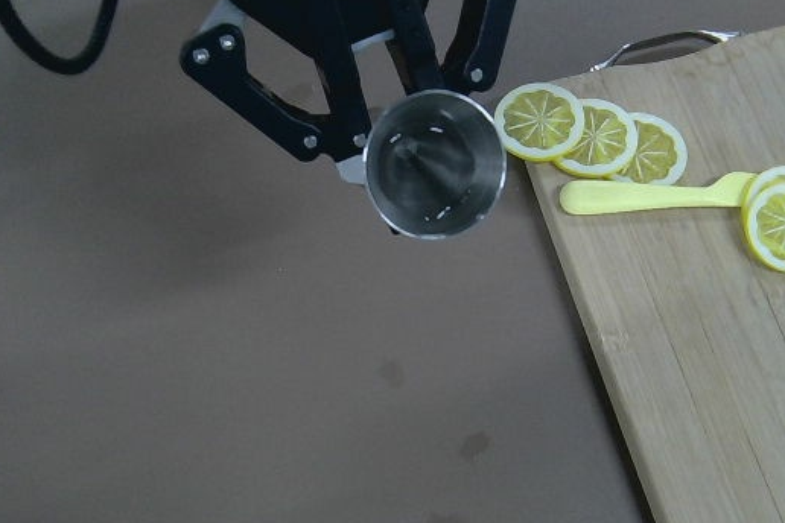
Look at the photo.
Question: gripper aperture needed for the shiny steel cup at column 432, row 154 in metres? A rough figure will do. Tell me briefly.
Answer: The shiny steel cup at column 432, row 154: about 0.05 metres.

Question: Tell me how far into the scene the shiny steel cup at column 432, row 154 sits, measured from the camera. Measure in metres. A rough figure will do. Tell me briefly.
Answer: Around 0.25 metres.

